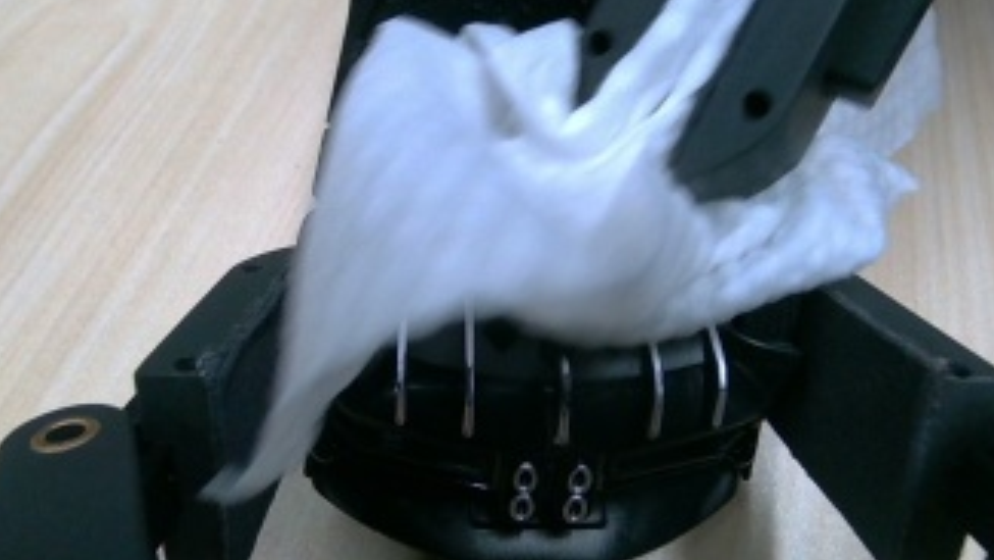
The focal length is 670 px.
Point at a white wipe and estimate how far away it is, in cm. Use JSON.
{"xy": [503, 206], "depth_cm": 6.8}
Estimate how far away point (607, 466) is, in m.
0.076
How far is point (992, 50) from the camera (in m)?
0.160
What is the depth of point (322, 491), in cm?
8.6
